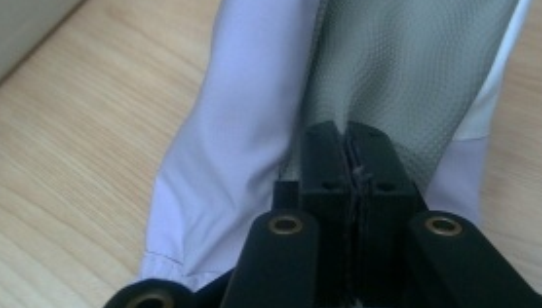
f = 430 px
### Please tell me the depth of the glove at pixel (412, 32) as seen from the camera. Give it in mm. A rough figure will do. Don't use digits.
one hundred seven millimetres

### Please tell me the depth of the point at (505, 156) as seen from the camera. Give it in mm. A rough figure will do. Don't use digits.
one hundred fifty-five millimetres

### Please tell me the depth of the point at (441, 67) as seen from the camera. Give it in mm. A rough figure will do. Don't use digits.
one hundred three millimetres

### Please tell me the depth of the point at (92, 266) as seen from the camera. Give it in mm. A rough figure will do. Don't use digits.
one hundred seventy-one millimetres

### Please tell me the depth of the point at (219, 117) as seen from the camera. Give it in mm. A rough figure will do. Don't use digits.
one hundred fifteen millimetres

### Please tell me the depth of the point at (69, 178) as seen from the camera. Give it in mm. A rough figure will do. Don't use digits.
one hundred ninety-one millimetres

